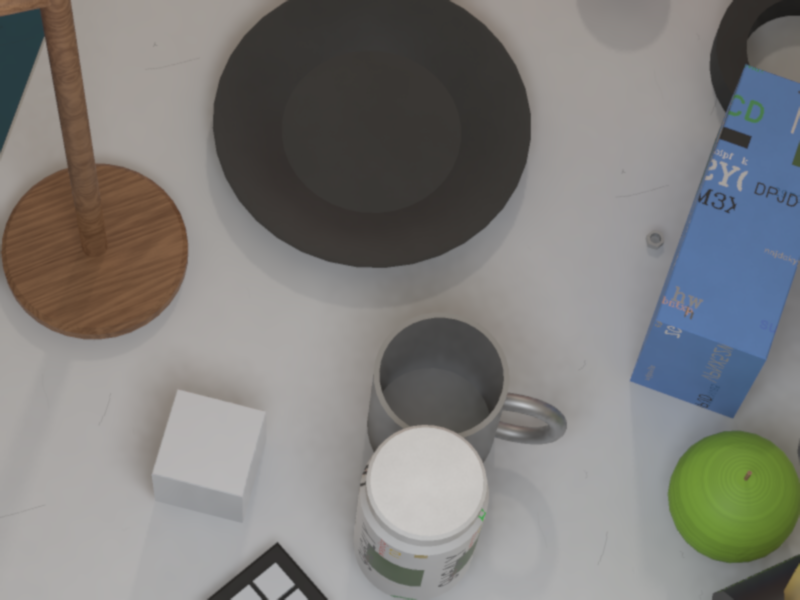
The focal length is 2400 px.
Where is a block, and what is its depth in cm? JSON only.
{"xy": [209, 455], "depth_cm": 129.9}
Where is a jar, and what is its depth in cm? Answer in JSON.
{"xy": [420, 512], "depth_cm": 122.3}
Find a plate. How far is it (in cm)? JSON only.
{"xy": [372, 128], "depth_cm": 142.8}
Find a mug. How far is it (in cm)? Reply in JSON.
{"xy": [451, 386], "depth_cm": 137.1}
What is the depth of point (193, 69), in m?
1.440
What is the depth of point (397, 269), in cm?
140.0
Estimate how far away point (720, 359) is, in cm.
130.7
